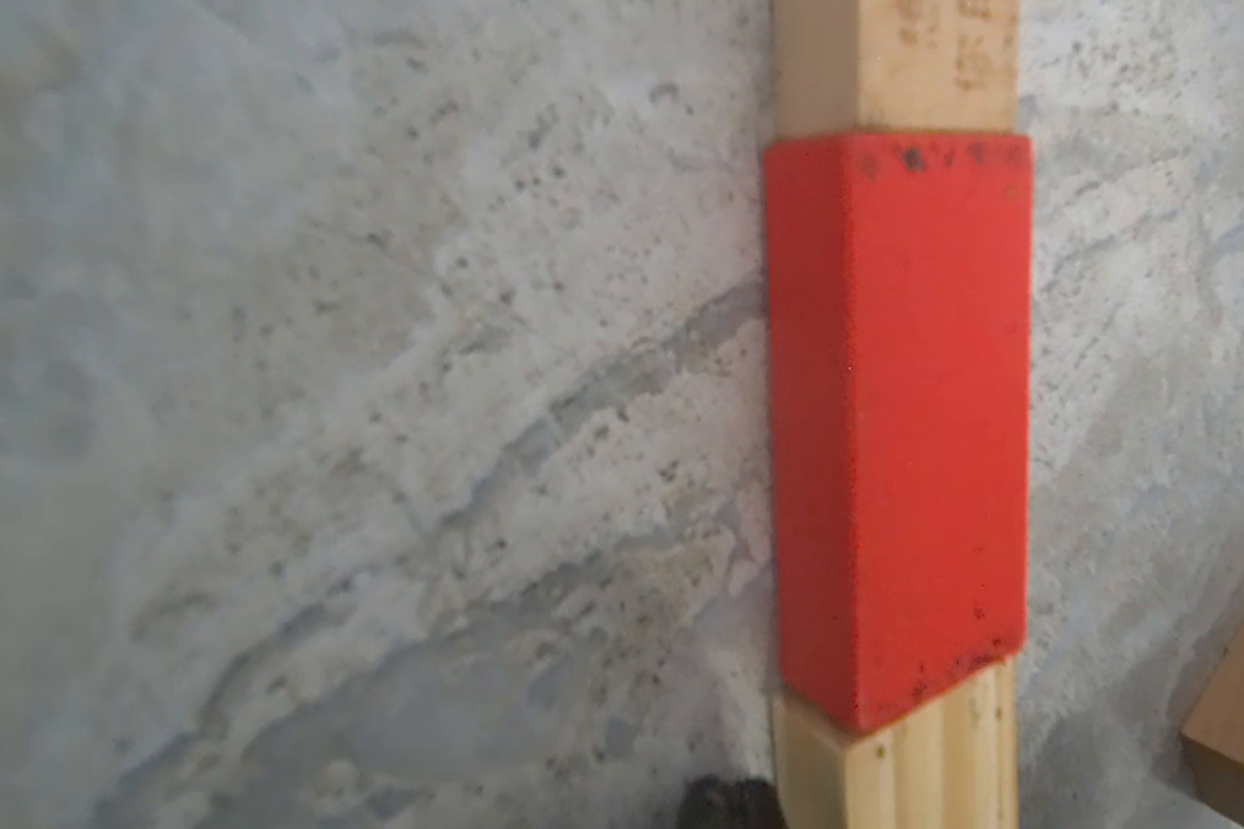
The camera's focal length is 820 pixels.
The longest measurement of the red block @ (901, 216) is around 5.9cm.
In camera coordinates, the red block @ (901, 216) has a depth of 8.2cm.
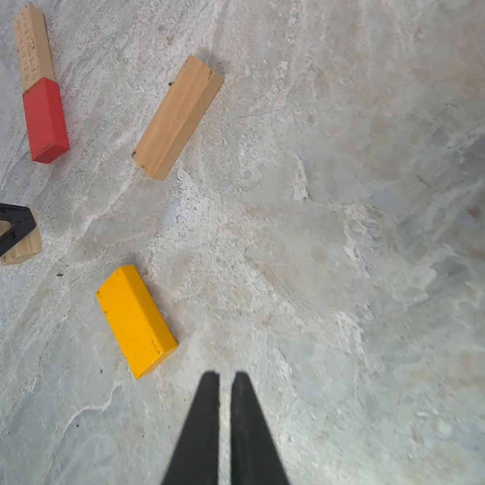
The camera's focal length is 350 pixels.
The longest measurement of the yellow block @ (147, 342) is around 6.2cm.
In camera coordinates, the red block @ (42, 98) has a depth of 29.3cm.
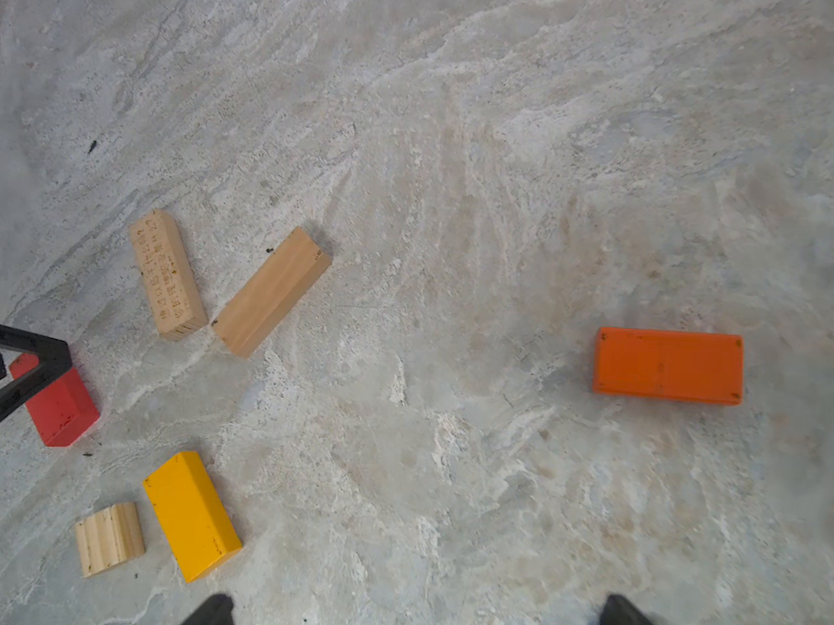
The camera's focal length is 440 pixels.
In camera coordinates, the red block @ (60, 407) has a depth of 26.9cm.
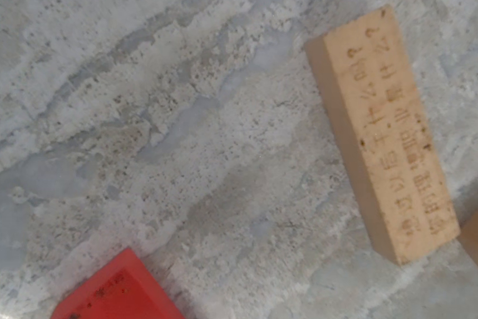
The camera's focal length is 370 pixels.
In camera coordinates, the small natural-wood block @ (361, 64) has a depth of 11.2cm.
